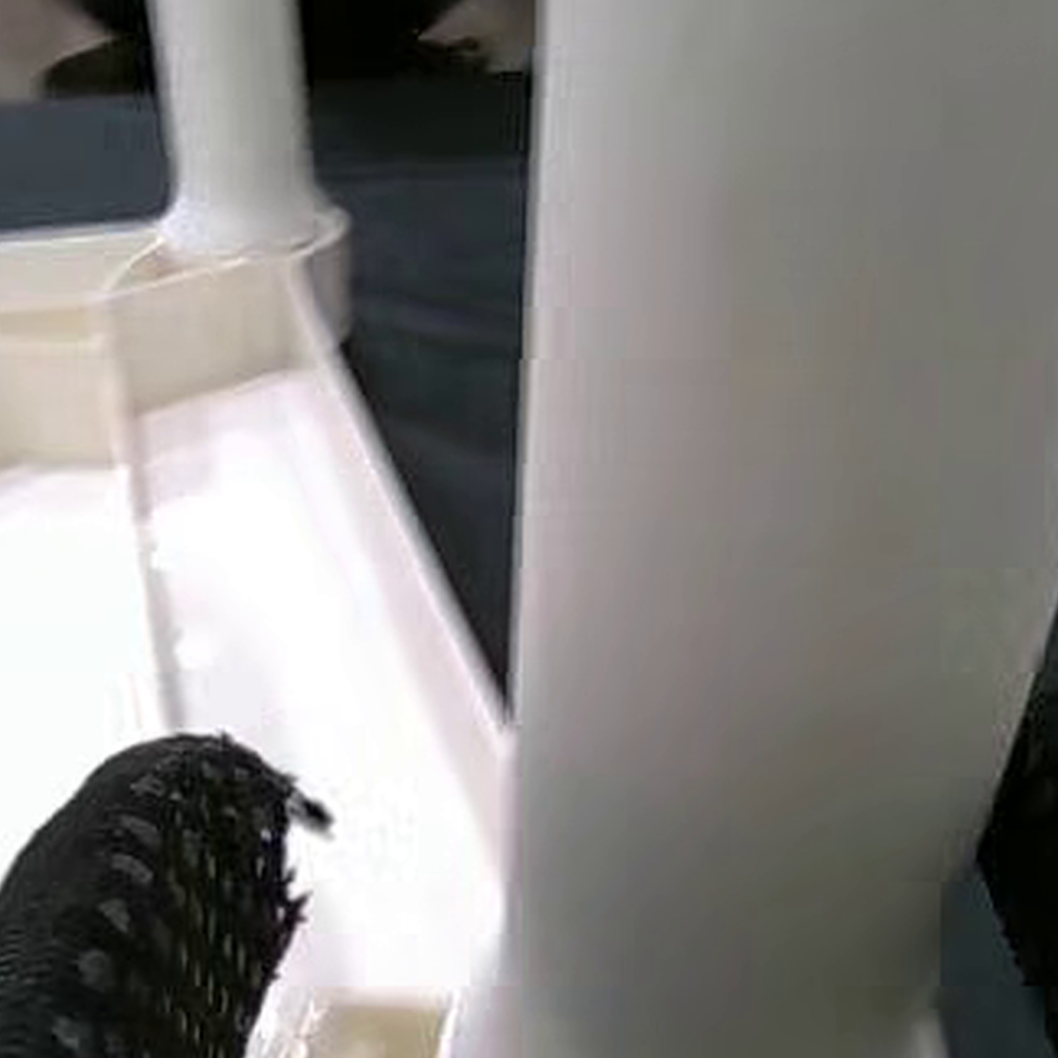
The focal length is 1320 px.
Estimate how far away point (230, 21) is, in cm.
32.9
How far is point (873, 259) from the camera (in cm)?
5.7
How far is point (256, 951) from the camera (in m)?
0.091
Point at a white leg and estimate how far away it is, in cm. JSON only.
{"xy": [230, 53], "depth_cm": 33.3}
